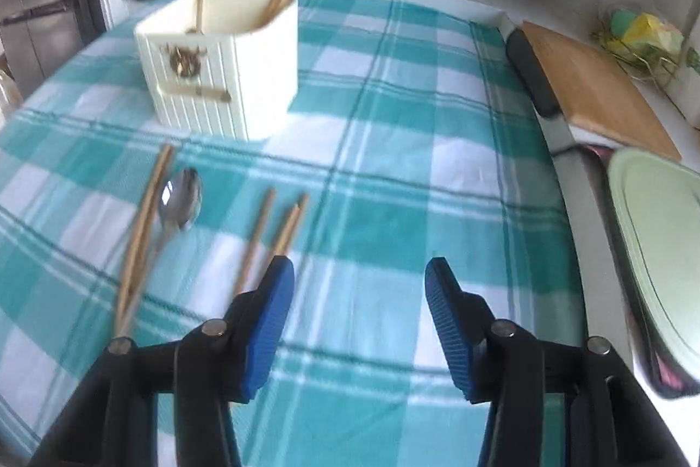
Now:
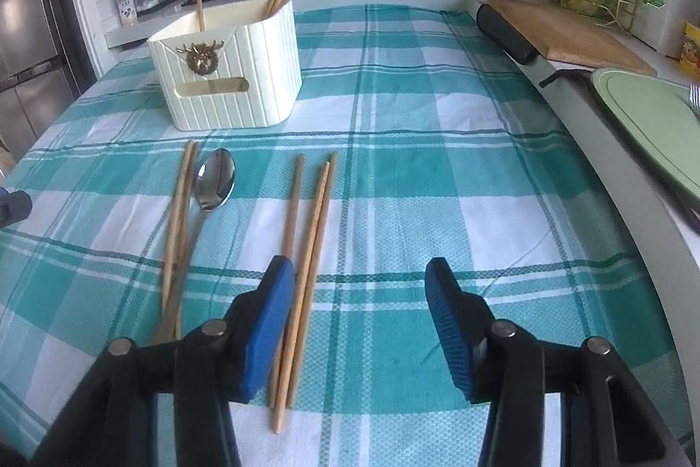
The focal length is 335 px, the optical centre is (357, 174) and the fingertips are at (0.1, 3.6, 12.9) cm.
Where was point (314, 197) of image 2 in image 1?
[274, 244]
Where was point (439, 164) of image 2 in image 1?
[415, 231]
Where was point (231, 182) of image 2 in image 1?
[196, 209]
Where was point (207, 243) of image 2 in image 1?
[163, 271]
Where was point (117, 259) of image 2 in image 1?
[81, 265]
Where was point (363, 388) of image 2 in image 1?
[279, 452]
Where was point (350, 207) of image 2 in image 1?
[308, 265]
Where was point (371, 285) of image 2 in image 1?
[308, 358]
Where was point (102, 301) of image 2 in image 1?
[63, 307]
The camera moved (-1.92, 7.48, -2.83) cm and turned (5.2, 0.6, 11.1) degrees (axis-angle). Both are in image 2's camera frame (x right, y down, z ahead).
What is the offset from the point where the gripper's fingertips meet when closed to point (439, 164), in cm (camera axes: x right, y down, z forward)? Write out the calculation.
In image 1: (415, 231)
Lens distortion: small
Without the rotation = (415, 231) rotated by (-5.2, -0.6, -11.1) degrees = (425, 250)
Disparity in y = 250 - 164 = 86 px
Pixels from centre = 250 - 174 = 76 px
Depth = (focal length · move down - pixels from centre · move ahead) / disparity = (335 · 7.48 - 76 · (-2.83)) / 86 = (2505.8 - (-215.08)) / 86 = 2720.88 / 86 = 31.6 cm
Right of the camera ≈ 7.9 cm
Down from the camera ≈ -0.9 cm
From the fingertips = (right, down, depth) - fingertips = (7.9, -0.9, 31.6) - (0.1, 3.6, 12.9) = (7.8, -4.5, 18.7) cm
Is that point where the fingertips would close? no
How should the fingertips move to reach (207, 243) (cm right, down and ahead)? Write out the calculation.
In image 1: (163, 271)
Lens distortion: too large to triangulate
Estimated depth ≈ 25.2 cm
Right of the camera ≈ -12.4 cm
Down from the camera ≈ 5.7 cm
From the fingertips = (right, down, depth) - fingertips = (-12.4, 5.7, 25.2) - (0.1, 3.6, 12.9) = (-12.5, 2.1, 12.3) cm
Is that point where the fingertips would close? no
